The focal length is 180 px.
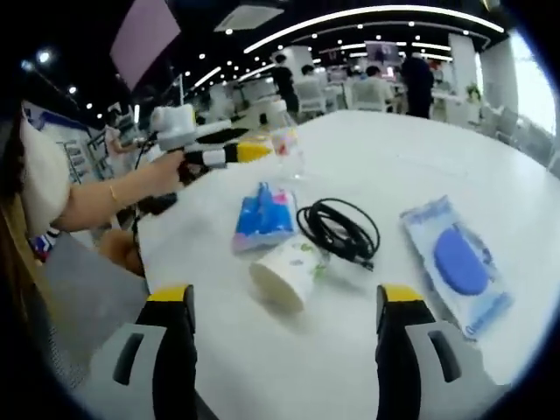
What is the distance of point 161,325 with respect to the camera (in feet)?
0.19

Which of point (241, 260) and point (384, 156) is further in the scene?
point (384, 156)

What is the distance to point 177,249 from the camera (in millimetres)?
310

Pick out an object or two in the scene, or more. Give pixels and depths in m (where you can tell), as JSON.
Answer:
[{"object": "blue packet", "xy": [458, 262]}, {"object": "tipped paper cup", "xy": [290, 266], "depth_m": 0.164}, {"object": "tissue pack", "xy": [263, 214], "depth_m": 0.288}, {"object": "coiled black cable", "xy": [339, 229]}, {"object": "bottle", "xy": [285, 147], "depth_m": 0.362}]

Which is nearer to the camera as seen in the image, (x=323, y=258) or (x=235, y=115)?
(x=323, y=258)

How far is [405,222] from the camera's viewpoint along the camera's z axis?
0.734ft

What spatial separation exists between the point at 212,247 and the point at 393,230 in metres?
0.29

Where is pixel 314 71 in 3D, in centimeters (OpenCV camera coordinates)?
(49.7, -219.4, 240.4)

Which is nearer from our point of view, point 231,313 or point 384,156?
point 231,313

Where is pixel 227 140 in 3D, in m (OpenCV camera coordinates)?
(-0.109, -0.129, 0.335)

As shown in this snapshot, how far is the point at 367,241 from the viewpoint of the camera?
22.7 centimetres

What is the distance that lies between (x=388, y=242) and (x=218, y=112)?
5439mm

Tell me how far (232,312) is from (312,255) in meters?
0.12

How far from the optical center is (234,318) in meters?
0.19

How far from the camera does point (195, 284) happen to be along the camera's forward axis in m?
0.24

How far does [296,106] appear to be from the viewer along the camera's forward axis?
10.039 feet

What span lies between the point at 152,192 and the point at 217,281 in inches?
7.31

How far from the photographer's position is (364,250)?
0.678ft
